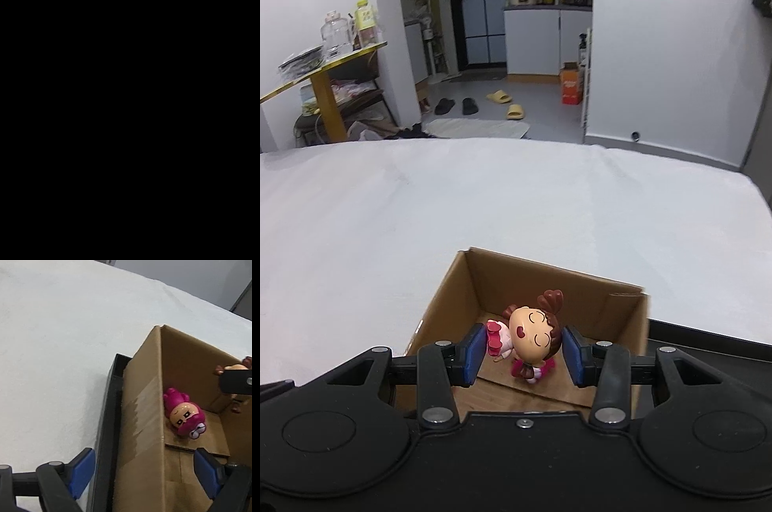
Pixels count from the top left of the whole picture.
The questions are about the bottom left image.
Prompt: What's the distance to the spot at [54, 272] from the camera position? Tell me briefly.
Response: Estimated at 464 mm.

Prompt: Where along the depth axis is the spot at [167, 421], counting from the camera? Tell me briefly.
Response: Depth: 275 mm.

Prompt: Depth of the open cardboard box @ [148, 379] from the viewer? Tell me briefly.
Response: Somewhere near 199 mm.

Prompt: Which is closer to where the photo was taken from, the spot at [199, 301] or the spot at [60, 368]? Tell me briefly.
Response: The spot at [60, 368].

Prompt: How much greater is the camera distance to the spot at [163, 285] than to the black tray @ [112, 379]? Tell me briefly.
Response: The gap is 308 mm.

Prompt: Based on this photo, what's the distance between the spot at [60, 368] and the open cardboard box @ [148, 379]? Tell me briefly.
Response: Approximately 144 mm.

